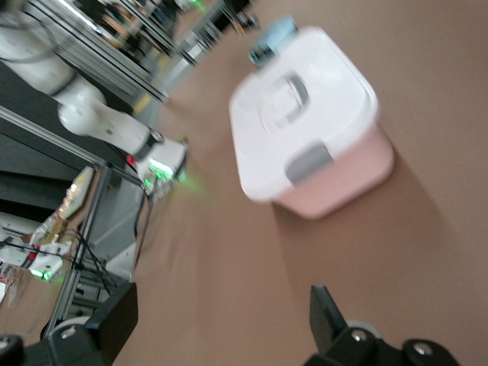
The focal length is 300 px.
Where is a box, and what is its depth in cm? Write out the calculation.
Location: (305, 144)
Endpoints: (237, 164), (368, 82)
Size in pixels = sqrt((368 - 237)^2 + (164 - 82)^2) = 155 px
Physical size ≈ 23.7 cm
Depth = focal length * physical size / size in pixels = 300 * 23.7 / 155 = 45.9 cm
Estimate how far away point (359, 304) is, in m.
0.415
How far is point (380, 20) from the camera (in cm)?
67.1
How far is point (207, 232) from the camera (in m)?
0.746
